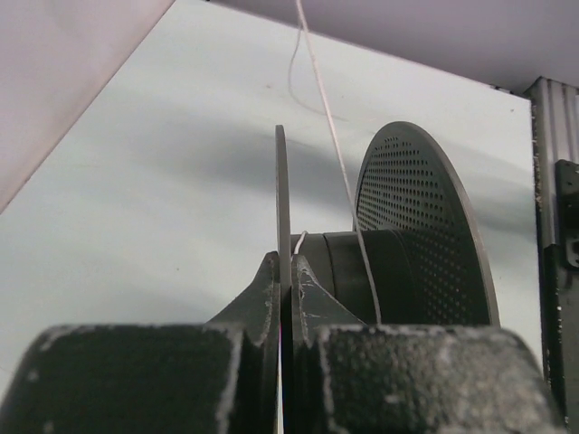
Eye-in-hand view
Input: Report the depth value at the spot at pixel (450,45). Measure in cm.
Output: approximately 70.2 cm
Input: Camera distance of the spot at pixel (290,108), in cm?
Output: approximately 57.8 cm
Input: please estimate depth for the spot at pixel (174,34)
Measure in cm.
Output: approximately 62.9 cm
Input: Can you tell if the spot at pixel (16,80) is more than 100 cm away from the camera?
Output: no
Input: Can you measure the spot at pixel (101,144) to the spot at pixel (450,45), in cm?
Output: approximately 66.9 cm
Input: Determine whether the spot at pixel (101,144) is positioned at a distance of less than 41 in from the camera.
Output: yes
